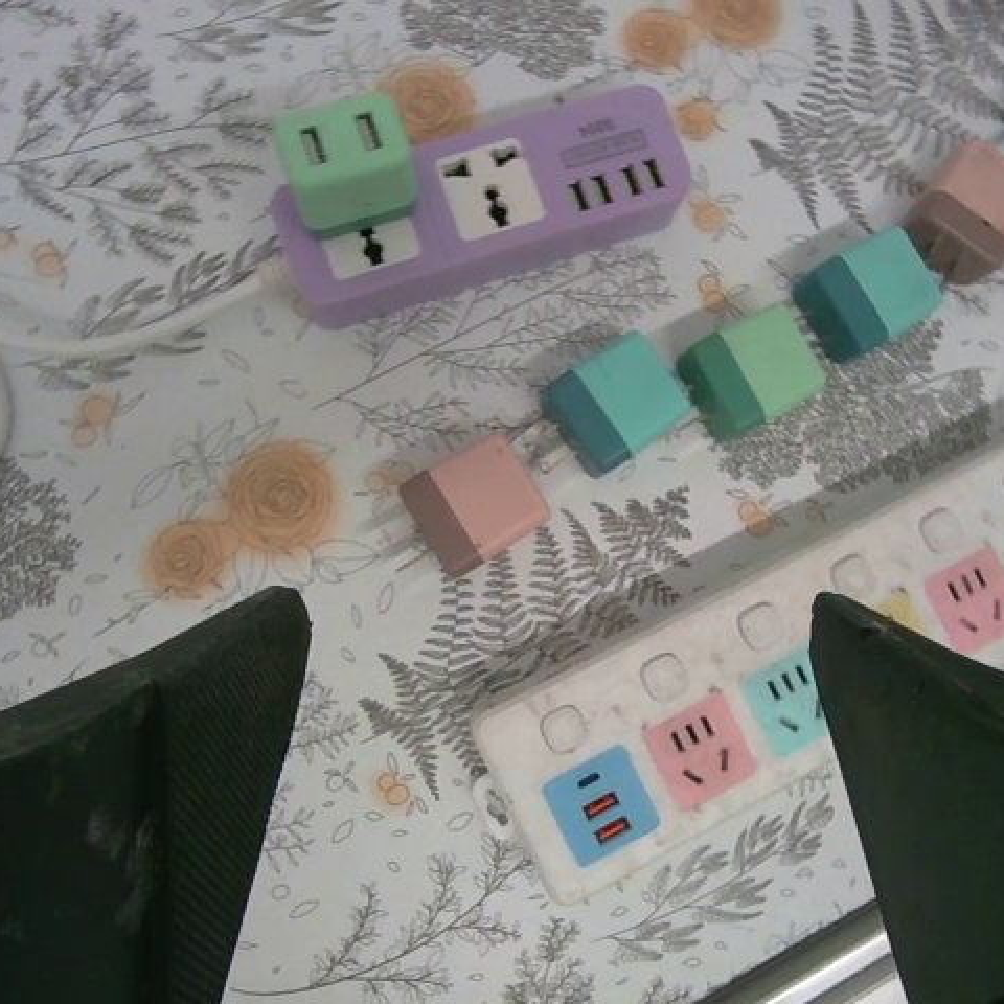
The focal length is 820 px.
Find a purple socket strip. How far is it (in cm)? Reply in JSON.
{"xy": [515, 199], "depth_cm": 31.1}
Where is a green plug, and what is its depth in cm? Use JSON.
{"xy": [341, 162], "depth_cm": 25.8}
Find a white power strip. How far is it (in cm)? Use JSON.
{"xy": [728, 674], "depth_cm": 30.8}
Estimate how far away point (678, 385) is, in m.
0.341
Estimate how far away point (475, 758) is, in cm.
32.4
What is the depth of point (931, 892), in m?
0.101
